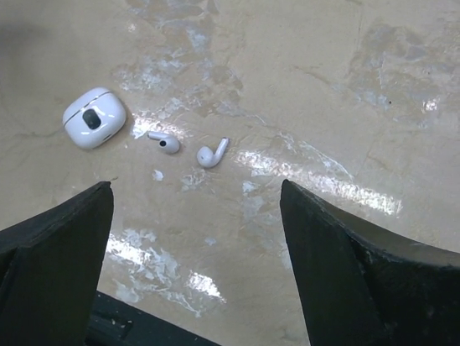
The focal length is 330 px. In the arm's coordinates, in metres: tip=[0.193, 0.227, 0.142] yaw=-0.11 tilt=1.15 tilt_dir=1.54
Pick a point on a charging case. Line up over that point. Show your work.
Charging case: pixel (93, 118)
Where the gripper would land: (223, 211)
Error right in the picture ≈ -0.106 m
Error up in the picture ≈ 0.077 m
Picture right, in the arm's axes = (cos(yaw), sin(yaw)) = (cos(-0.11), sin(-0.11)) = (0.994, -0.110)
Picture up, in the arm's axes = (-sin(yaw), cos(yaw)) = (0.110, 0.994)
Move = error right · picture right + error up · picture up = -0.106 · (0.994, -0.110) + 0.077 · (0.110, 0.994) = (-0.097, 0.088) m
New position = tip + move = (0.193, 0.227) + (-0.097, 0.088) = (0.096, 0.315) m
Distance to move = √((-0.097)² + 0.088²) = 0.131 m
Lined up before moving (within 0.02 m)? 0.131 ≥ 0.02, so no
